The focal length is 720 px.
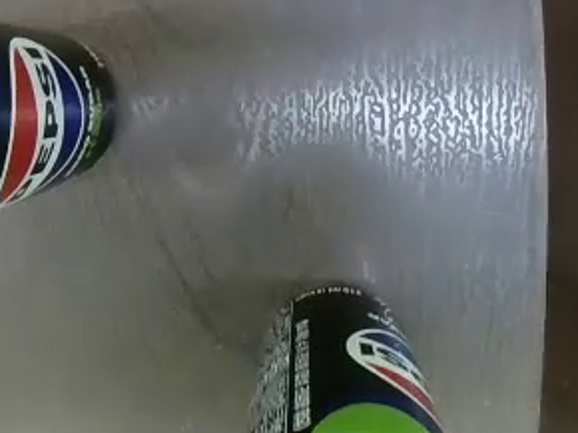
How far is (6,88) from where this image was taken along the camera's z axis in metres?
0.149

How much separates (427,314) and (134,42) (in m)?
0.137

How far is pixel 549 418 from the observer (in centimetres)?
25.4

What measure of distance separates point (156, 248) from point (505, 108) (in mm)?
128

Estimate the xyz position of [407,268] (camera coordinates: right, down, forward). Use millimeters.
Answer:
(41, 17, 246)

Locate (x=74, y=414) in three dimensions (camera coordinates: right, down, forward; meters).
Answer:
(-0.082, 0.074, 0.259)

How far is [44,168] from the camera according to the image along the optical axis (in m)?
0.180

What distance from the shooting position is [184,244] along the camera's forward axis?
24.6 cm

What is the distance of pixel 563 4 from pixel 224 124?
0.397 feet

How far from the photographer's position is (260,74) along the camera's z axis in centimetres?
23.5

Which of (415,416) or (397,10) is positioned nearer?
(415,416)

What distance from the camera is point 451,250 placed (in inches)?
9.63

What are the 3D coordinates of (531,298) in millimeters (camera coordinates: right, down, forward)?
(86, 28, 247)

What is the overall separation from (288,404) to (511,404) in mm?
128

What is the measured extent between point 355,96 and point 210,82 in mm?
48

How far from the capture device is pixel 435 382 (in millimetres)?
254

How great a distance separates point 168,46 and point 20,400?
0.143 metres

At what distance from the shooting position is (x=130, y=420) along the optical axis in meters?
0.259

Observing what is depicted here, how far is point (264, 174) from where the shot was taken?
24.1 cm
